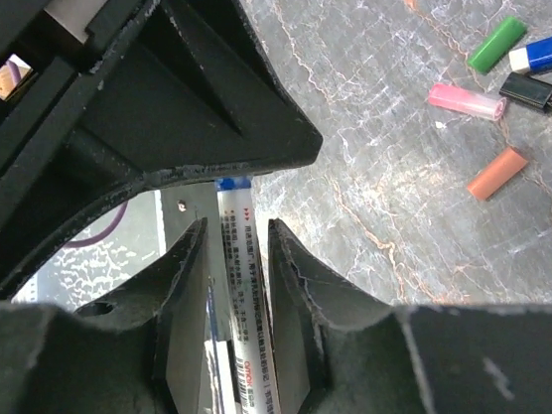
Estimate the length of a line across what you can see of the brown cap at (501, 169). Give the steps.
Physical size ~ 3.0 cm
Opposite edges: (474, 195), (518, 154)
Size in pixels = sqrt((518 - 474)**2 + (195 - 154)**2) = 60 px
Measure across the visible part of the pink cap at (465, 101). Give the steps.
Physical size ~ 4.0 cm
Opposite edges: (429, 93), (503, 110)
Size in pixels = sqrt((503 - 429)**2 + (110 - 93)**2) = 76 px
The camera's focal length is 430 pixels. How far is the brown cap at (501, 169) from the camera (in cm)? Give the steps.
Distance from the camera = focal length * physical size / size in pixels = 430 * 3.0 / 60 = 21.5 cm
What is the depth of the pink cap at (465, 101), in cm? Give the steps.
Distance from the camera = focal length * physical size / size in pixels = 430 * 4.0 / 76 = 22.6 cm
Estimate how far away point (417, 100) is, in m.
0.267
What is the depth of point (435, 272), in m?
0.250
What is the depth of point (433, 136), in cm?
25.9
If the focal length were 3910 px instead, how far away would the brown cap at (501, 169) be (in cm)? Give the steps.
Distance from the camera = focal length * physical size / size in pixels = 3910 * 3.0 / 60 = 195.5 cm
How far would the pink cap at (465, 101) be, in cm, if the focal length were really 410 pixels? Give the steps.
Distance from the camera = focal length * physical size / size in pixels = 410 * 4.0 / 76 = 21.6 cm
